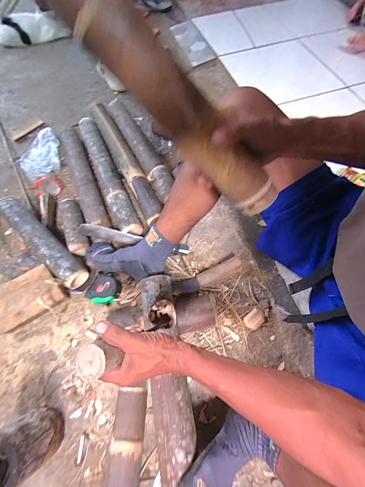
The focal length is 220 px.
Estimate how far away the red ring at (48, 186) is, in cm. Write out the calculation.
Edges: (34, 186), (63, 186)
Physical span: about 9.9 cm
Span in pixels = 63 - 34 = 29 px
Distance = focal length * physical span / span in pixels = 220 * 9.9 / 29 = 75.1 cm
